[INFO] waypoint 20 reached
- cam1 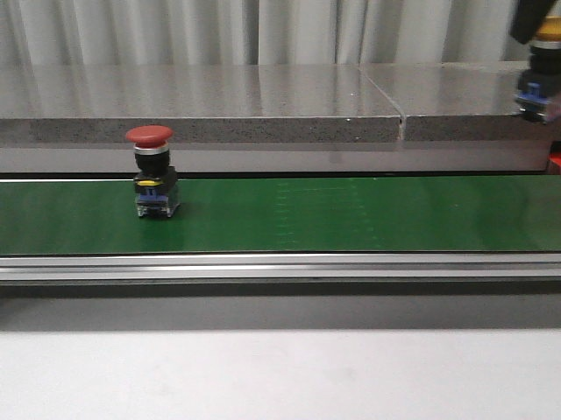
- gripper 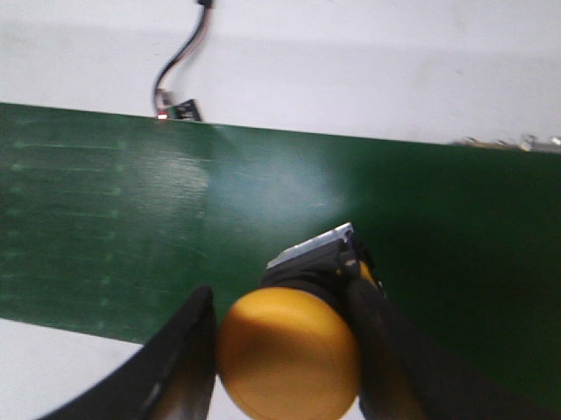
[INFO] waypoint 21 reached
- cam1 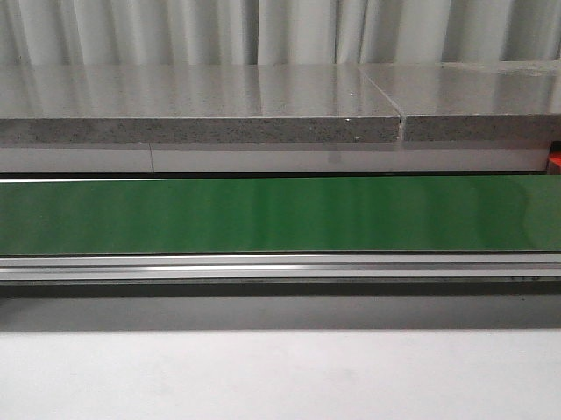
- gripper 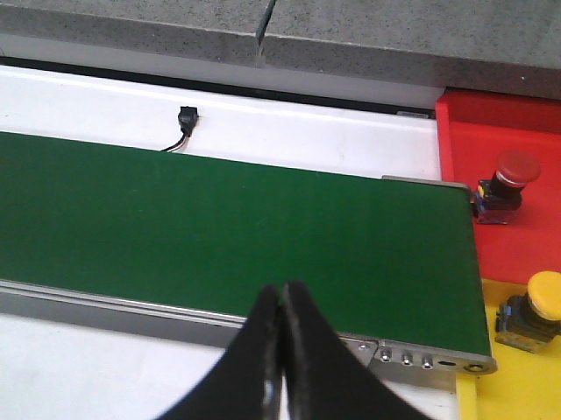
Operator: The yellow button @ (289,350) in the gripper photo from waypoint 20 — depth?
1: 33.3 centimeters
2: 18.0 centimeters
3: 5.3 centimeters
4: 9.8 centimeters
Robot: 4: 9.8 centimeters
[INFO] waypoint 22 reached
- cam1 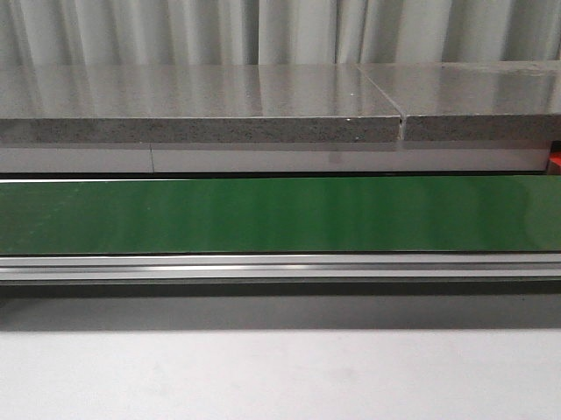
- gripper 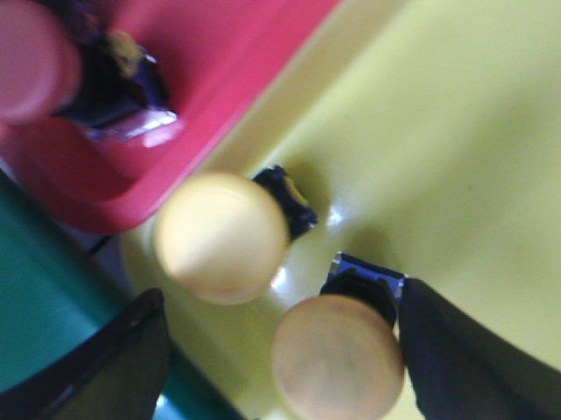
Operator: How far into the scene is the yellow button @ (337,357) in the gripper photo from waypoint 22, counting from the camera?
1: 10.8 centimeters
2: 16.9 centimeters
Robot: 1: 10.8 centimeters
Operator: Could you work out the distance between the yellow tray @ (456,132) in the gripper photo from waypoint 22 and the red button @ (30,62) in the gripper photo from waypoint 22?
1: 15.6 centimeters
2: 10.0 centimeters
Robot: 1: 15.6 centimeters
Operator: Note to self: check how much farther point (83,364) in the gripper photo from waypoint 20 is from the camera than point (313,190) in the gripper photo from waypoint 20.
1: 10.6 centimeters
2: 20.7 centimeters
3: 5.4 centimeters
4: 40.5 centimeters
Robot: 1: 10.6 centimeters
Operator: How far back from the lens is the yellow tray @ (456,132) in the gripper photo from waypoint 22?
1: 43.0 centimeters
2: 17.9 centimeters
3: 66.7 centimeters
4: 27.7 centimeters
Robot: 2: 17.9 centimeters
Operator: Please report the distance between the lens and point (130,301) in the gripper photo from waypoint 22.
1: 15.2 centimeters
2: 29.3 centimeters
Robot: 1: 15.2 centimeters
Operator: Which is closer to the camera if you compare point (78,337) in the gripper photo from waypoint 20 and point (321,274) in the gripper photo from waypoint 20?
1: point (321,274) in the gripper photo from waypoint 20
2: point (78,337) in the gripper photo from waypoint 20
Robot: 1: point (321,274) in the gripper photo from waypoint 20
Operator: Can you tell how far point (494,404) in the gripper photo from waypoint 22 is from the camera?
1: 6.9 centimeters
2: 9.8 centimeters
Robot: 1: 6.9 centimeters
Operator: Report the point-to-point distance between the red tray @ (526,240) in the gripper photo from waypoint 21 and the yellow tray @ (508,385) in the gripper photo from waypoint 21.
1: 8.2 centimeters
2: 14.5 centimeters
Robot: 2: 14.5 centimeters
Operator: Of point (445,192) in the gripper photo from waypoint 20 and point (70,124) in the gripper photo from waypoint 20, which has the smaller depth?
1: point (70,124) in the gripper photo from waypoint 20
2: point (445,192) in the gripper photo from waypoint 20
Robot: 2: point (445,192) in the gripper photo from waypoint 20
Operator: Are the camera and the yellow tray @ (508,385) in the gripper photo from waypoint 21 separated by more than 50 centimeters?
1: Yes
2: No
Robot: 2: No
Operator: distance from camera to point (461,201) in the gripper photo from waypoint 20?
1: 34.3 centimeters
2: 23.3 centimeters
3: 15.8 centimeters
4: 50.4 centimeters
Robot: 2: 23.3 centimeters
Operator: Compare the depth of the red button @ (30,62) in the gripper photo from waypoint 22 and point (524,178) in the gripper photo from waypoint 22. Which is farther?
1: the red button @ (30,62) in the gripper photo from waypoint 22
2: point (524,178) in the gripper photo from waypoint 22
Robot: 2: point (524,178) in the gripper photo from waypoint 22
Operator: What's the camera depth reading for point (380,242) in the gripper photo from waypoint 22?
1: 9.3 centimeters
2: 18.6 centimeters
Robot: 2: 18.6 centimeters
